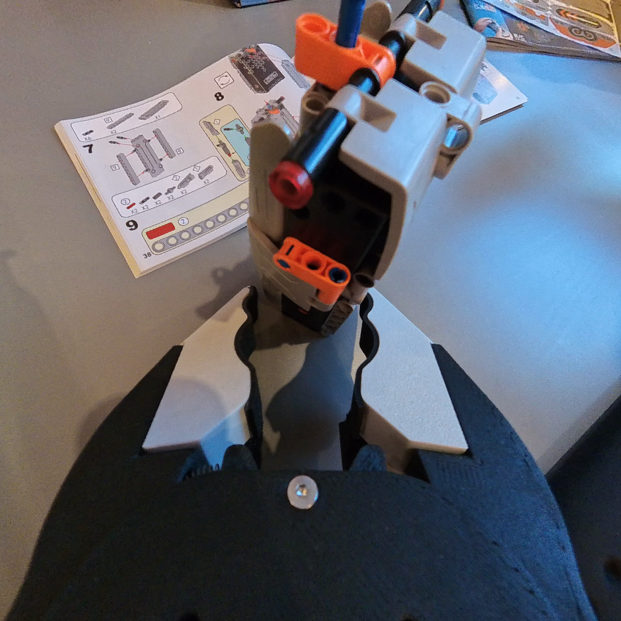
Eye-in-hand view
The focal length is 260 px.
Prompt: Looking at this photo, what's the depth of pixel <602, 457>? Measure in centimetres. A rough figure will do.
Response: Around 14 centimetres.

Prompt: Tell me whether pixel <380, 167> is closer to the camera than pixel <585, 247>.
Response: Yes.

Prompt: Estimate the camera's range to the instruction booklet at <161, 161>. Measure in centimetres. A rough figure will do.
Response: Around 17 centimetres.

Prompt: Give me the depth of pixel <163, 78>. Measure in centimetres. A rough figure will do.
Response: Around 20 centimetres.

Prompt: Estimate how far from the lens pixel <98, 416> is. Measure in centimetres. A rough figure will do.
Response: Around 13 centimetres.

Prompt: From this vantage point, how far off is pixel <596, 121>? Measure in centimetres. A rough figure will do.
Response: Around 25 centimetres.

